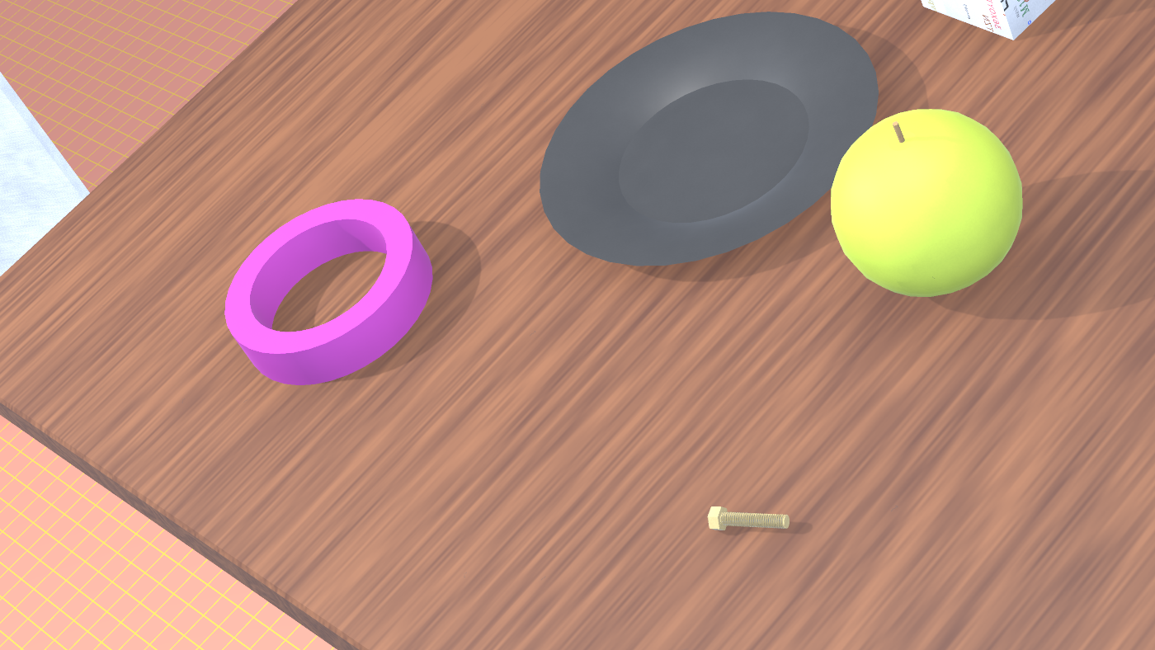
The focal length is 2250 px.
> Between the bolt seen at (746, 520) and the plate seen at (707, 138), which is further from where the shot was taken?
The plate
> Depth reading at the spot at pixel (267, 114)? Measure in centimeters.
About 128 cm
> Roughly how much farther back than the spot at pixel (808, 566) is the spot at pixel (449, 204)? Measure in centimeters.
About 25 cm
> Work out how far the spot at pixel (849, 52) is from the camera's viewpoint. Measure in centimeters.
About 110 cm
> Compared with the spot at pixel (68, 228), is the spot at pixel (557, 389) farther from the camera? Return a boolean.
False
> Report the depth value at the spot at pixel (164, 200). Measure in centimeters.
About 126 cm
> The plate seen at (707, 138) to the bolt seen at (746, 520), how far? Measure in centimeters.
About 25 cm
